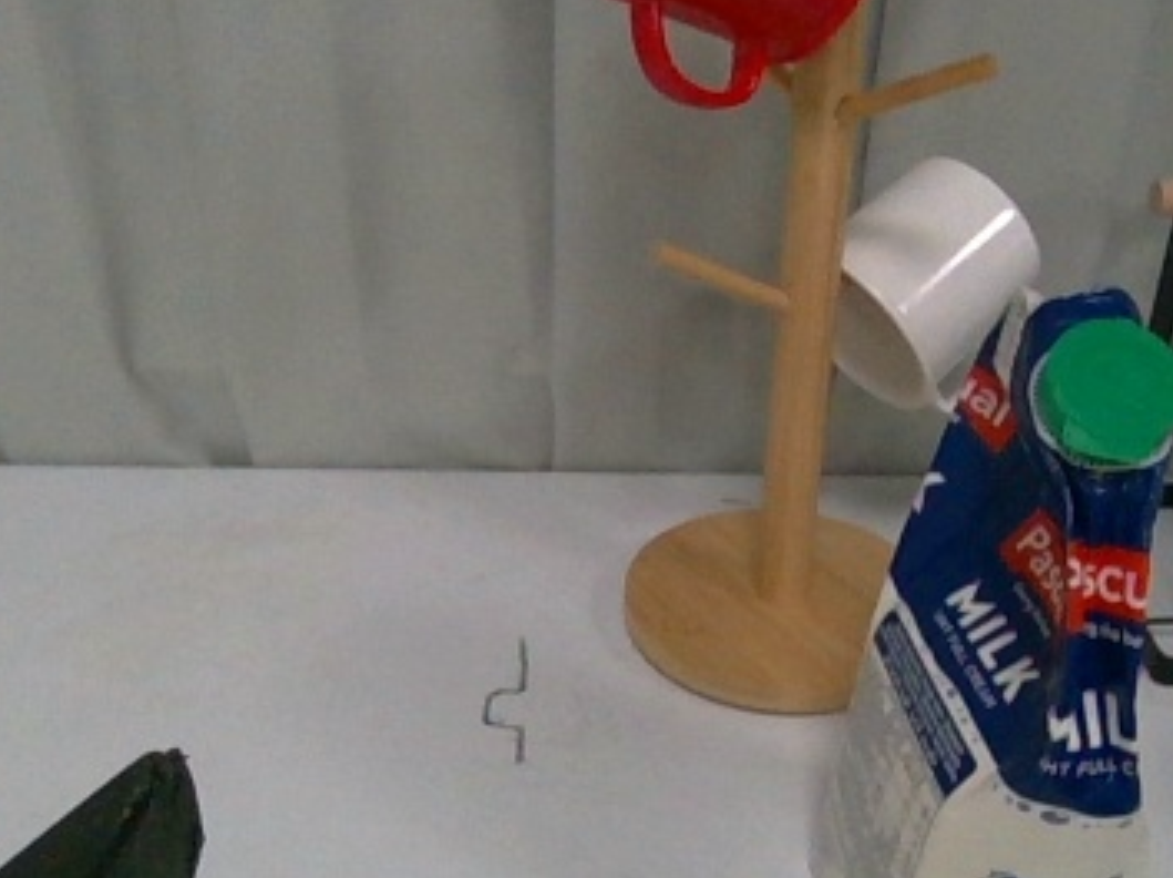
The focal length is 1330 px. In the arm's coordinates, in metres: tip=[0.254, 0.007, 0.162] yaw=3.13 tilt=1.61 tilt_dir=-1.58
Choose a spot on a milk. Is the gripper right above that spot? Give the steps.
Milk: at (1001, 696)
Spot straight below the gripper: below the picture
Gap right in the picture: about 0.096 m
Gap up in the picture: about 0.183 m
Picture right, in the arm's axes = (cos(yaw), sin(yaw)) = (cos(3.13), sin(3.13)) = (-1.000, 0.012)
Picture up, in the arm's axes = (-sin(yaw), cos(yaw)) = (-0.012, -1.000)
Move = gap right * picture right + gap up * picture up = 0.096 * (-1.000, 0.012) + 0.183 * (-0.012, -1.000) = (-0.098, -0.182) m
Goal = tip + move = (0.254, 0.007) + (-0.098, -0.182) = (0.156, -0.175) m
Distance to move = sqrt((-0.098)^2 + (-0.182)^2) = 0.207 m
Lined up (within 0.02 m)? 0.207 >= 0.02, so no
